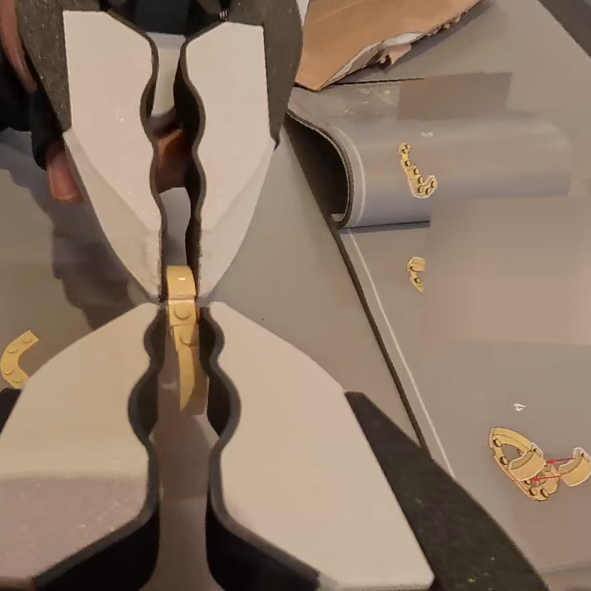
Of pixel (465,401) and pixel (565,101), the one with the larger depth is pixel (565,101).
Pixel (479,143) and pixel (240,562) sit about 11.4 in from each other.
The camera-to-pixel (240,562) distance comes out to 2.6 in.
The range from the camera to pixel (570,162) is 12.7 in.
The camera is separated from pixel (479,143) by 12.3 in.
